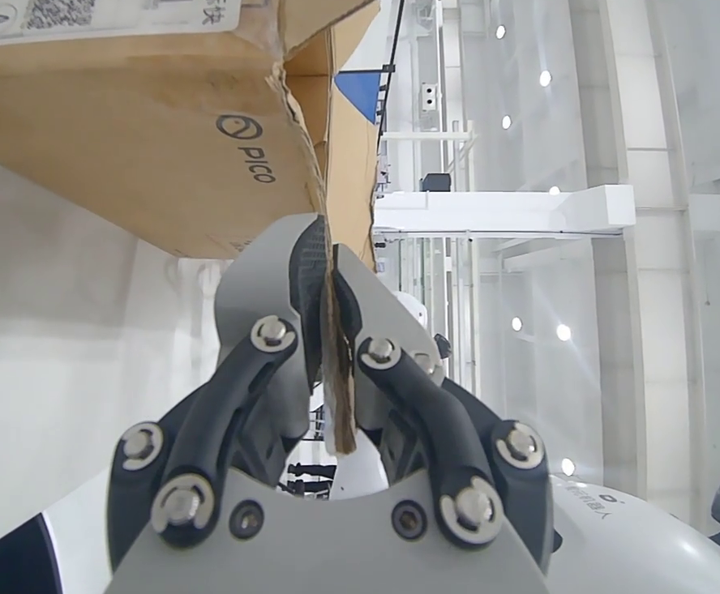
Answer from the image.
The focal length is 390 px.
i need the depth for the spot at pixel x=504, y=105 ~630.7 cm
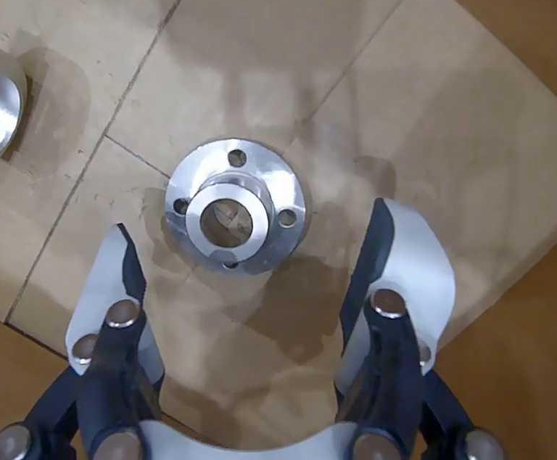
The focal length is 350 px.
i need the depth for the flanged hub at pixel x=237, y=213 ~14.7 cm
